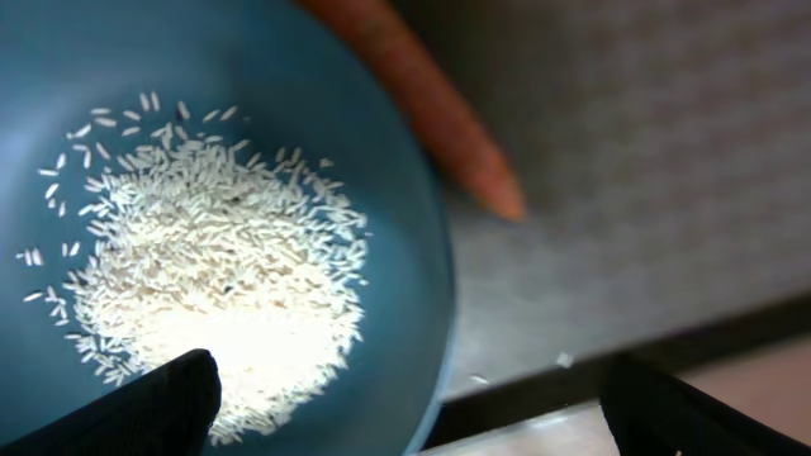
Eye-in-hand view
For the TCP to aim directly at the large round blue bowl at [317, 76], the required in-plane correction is 1.2 inches left and 2.3 inches up.
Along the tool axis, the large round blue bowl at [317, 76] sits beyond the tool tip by 3.0 inches.
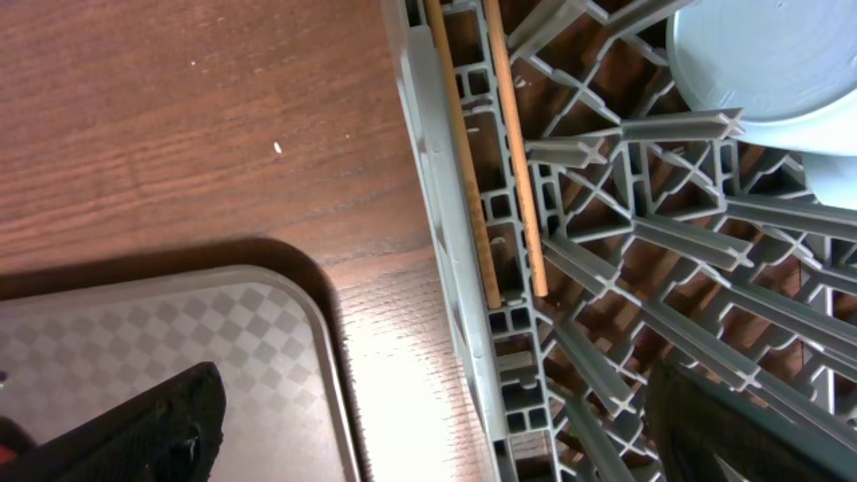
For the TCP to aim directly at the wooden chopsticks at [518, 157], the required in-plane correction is 1.9 inches right and 0.6 inches up.
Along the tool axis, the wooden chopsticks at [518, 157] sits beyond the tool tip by 5.9 inches.
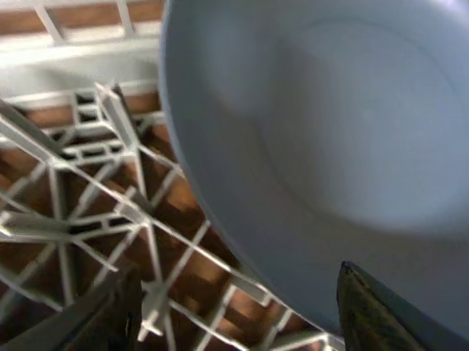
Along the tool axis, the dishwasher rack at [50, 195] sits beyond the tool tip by 4.4 inches.
